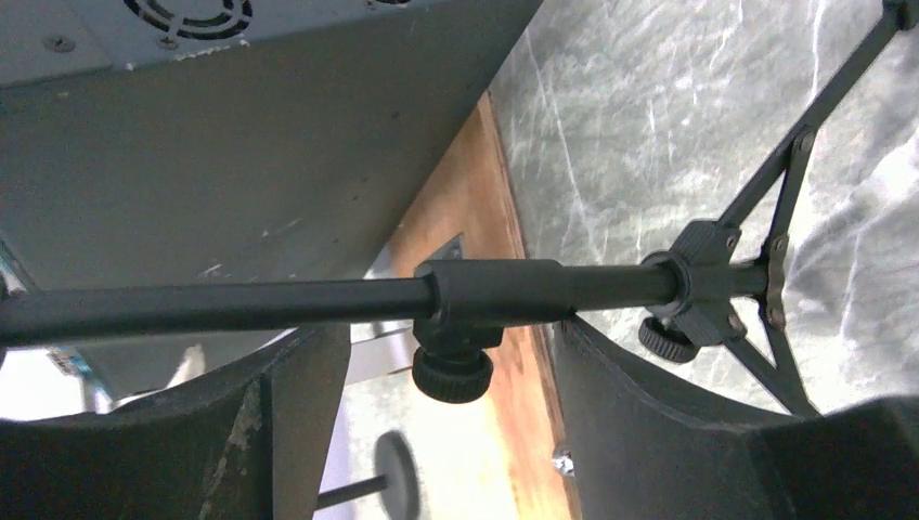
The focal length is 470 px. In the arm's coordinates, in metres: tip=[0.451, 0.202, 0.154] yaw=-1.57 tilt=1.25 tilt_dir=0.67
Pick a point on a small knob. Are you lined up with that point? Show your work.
Small knob: at (661, 340)
Where the gripper would land if lowered straight down: (724, 294)
Gap right in the picture ≈ 0.018 m (measured in the arm's xy plane; from this camera angle, the point appears left of the landing spot)
Gap up in the picture ≈ -0.012 m
Picture right, in the arm's axes = (cos(yaw), sin(yaw)) = (cos(-1.57), sin(-1.57)) = (0.001, -1.000)
Picture up, in the arm's axes = (-sin(yaw), cos(yaw)) = (1.000, 0.001)
Move = gap right * picture right + gap up * picture up = 0.018 * (0.001, -1.000) + (-0.012) * (1.000, 0.001) = (-0.012, -0.018) m
Target = tip + move = (0.451, 0.202) + (-0.012, -0.018) = (0.439, 0.184) m
Length of the move = sqrt((-0.012)^2 + (-0.018)^2) = 0.022 m
Lined up (within 0.02 m)? 0.022 >= 0.02, so no
